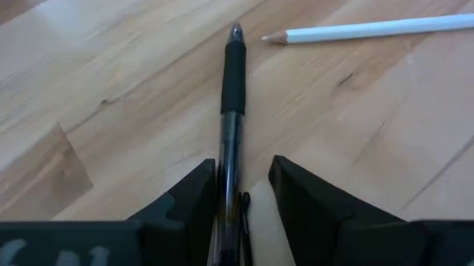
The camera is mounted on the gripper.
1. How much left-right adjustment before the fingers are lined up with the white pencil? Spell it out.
right: four inches
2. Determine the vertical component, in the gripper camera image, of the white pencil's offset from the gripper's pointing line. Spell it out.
up: two inches
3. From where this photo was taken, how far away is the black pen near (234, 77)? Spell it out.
five inches
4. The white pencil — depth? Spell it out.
five inches
